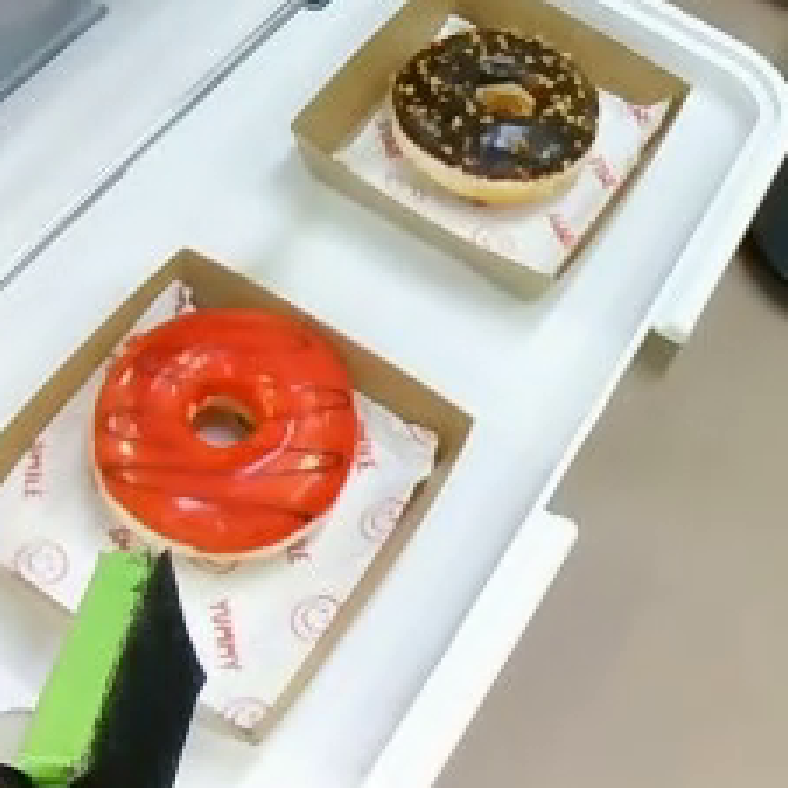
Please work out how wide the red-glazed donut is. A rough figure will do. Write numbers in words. Nine centimetres.
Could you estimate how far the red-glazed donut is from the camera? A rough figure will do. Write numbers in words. Forty-three centimetres.
